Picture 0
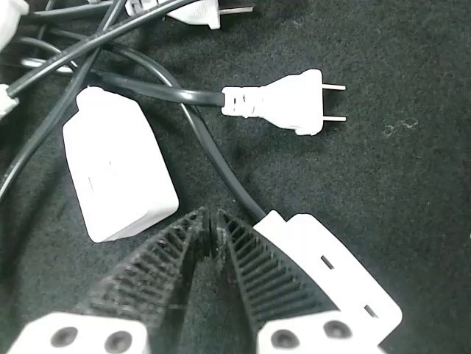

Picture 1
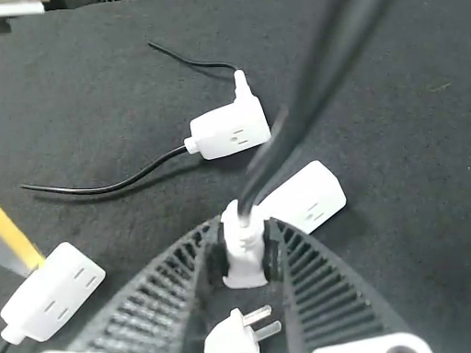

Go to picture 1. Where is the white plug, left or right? Left
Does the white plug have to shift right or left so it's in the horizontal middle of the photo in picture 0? Right
